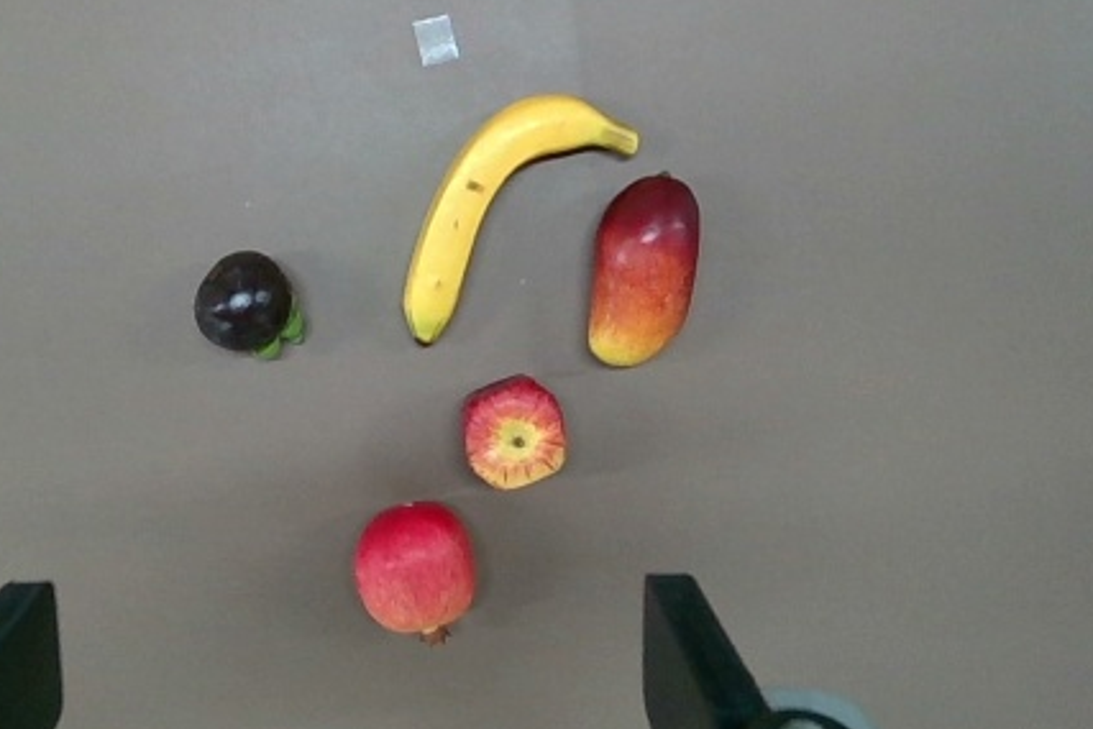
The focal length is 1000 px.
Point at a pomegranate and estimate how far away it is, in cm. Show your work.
Position in the image: (415, 553)
Edges: (415, 502), (415, 633)
Span in the image = 633 − 502 = 131 px
Physical span ≈ 7.8 cm
Distance from the camera = focal length × physical span / span in the image = 1000 × 7.8 / 131 = 59.5 cm
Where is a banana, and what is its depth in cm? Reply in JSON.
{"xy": [541, 126], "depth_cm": 62.1}
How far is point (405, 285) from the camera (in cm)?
63.8
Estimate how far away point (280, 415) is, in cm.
66.0
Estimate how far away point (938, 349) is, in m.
0.65
